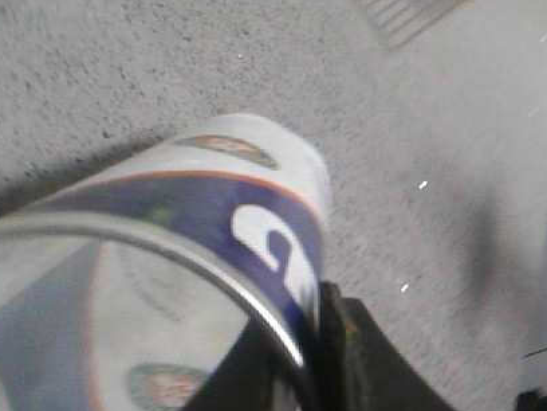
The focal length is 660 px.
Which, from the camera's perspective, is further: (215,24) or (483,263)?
(483,263)

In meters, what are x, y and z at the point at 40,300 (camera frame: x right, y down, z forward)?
(-0.056, 0.023, 0.163)

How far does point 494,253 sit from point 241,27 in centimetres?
26.2

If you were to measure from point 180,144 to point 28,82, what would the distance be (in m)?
0.125

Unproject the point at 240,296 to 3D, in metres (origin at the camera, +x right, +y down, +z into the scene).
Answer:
(-0.005, 0.014, 0.101)

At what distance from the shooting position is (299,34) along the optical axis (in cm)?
45.1

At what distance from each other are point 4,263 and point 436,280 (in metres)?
0.329

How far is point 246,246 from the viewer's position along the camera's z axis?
117 mm

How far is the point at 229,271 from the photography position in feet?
0.340

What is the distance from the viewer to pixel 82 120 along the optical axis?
288 mm

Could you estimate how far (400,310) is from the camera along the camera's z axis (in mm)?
388

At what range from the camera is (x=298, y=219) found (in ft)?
0.524

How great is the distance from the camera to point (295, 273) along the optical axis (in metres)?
0.128

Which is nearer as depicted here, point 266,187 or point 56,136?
point 266,187

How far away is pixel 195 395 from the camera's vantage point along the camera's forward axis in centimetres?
8.6

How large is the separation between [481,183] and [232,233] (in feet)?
1.536

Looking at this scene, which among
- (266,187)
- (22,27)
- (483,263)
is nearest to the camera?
(266,187)

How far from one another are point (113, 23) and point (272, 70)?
11.2 centimetres

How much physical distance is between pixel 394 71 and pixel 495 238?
157 millimetres

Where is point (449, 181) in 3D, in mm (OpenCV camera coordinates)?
(138, -18, 510)

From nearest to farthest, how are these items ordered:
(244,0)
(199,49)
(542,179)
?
(199,49), (244,0), (542,179)

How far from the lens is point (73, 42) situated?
0.303 meters

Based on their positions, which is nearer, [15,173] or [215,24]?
[15,173]
